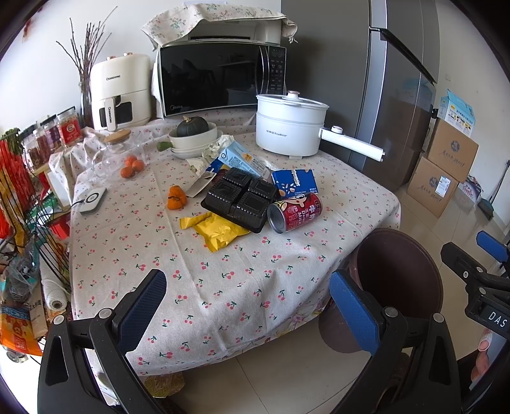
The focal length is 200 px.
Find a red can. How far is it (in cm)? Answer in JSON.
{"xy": [291, 213], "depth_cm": 29.8}
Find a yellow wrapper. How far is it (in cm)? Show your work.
Location: (218, 231)
Opposite edges: (205, 244), (219, 216)
Size in pixels = √((219 − 205)² + (244 − 216)²) = 31 px
Real size ≈ 5.4 cm
Distance = focal length × real size / size in pixels = 200 × 5.4 / 31 = 34.8 cm
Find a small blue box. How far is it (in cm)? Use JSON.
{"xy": [291, 183], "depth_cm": 38.7}
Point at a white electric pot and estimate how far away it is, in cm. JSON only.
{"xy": [291, 128], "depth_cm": 51.0}
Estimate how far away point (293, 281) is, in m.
0.27
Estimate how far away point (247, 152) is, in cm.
40.2
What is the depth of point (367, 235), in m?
0.37
